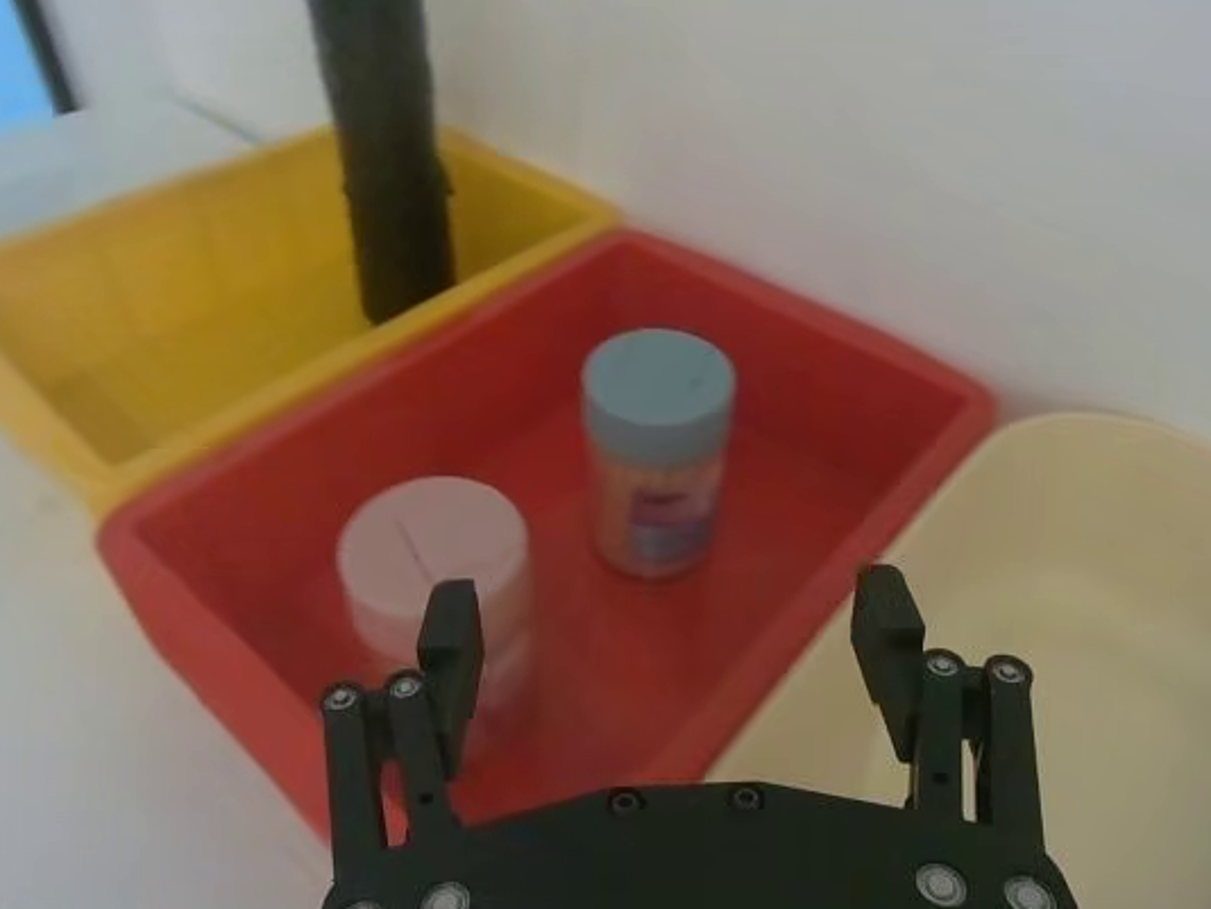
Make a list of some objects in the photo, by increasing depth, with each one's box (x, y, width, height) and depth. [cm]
- pink cylindrical container: [338, 476, 197, 281], 23.6 cm
- clear jar with gray lid: [583, 329, 154, 249], 28.0 cm
- red plastic bin: [100, 231, 893, 603], 28.6 cm

